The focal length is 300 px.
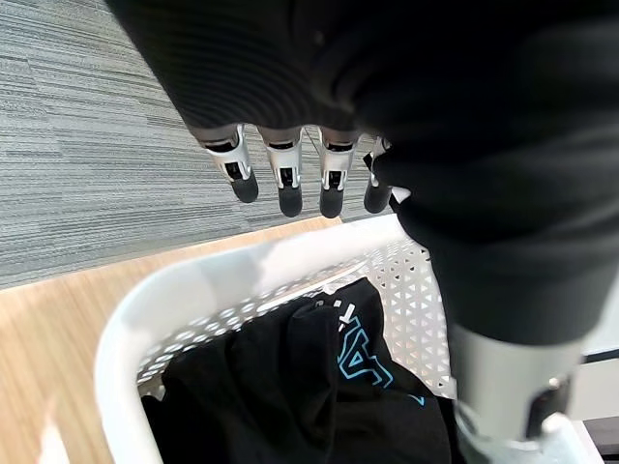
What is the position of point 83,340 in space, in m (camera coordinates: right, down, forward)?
(-0.138, 0.054, 0.180)

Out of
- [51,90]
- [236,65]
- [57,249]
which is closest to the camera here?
[236,65]

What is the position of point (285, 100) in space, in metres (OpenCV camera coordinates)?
(-0.007, -0.036, 0.071)

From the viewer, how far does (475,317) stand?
64mm

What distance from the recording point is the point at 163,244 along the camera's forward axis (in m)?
0.678

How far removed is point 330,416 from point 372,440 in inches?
1.76

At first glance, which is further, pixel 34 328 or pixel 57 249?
pixel 57 249

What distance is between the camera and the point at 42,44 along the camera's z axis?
67.0 centimetres

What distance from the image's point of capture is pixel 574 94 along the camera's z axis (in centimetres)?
4.3

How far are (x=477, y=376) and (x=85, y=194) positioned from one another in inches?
29.57

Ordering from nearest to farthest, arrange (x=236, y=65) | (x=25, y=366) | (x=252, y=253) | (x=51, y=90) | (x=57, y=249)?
(x=236, y=65), (x=252, y=253), (x=25, y=366), (x=57, y=249), (x=51, y=90)

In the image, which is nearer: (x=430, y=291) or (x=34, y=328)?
(x=34, y=328)

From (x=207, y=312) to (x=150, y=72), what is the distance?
0.974 meters

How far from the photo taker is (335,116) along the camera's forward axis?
75 mm

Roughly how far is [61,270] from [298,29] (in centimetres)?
65.8

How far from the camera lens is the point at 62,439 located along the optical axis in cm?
15.7

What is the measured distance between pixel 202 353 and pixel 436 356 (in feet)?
0.659

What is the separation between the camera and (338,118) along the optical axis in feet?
0.248

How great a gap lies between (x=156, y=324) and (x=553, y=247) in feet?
0.416

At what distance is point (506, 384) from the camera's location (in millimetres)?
69

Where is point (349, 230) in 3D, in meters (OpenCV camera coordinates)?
(0.021, -0.012, 0.186)

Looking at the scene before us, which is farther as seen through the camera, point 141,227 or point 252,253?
point 141,227

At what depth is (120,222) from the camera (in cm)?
63.5
